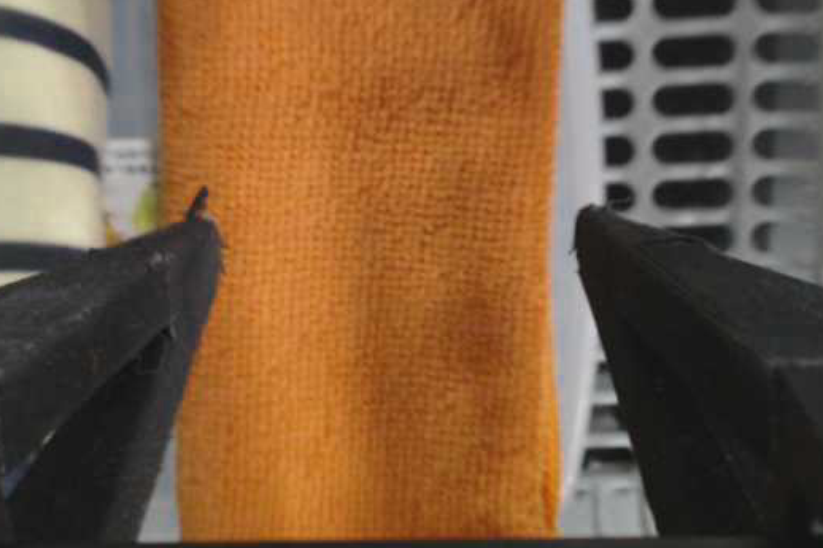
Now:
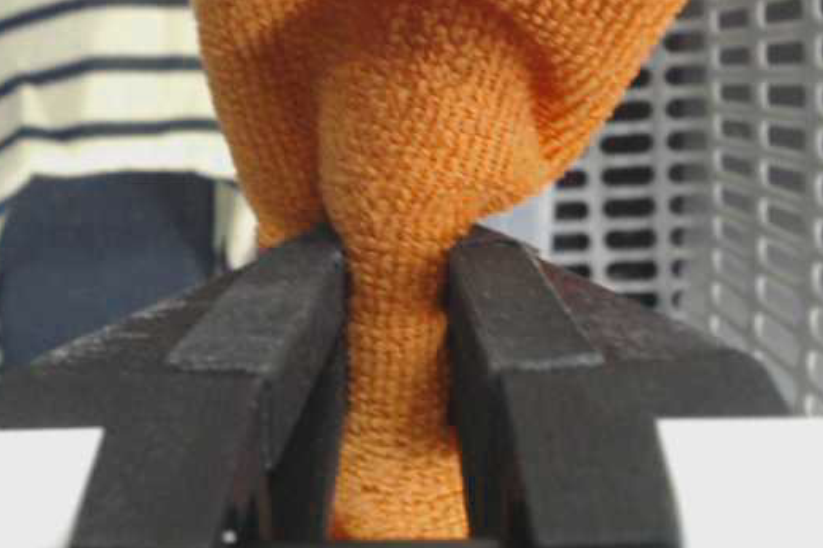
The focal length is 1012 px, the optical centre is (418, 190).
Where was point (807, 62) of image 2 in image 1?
out of view
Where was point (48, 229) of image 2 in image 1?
out of view
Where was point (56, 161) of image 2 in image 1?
out of view
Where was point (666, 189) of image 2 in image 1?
[759, 207]
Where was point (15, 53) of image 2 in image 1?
out of view
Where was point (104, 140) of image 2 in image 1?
out of view
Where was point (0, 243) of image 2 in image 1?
out of view
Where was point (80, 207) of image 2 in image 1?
out of view
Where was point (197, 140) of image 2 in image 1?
out of view
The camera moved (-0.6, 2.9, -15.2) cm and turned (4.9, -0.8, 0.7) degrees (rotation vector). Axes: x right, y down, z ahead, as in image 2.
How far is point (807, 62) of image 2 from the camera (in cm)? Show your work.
Same point in image 1: out of view, so can't triangulate
Estimated depth ≈ 33.7 cm
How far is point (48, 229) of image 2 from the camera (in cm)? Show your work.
Same point in image 1: out of view, so can't triangulate
Estimated depth ≈ 34.6 cm
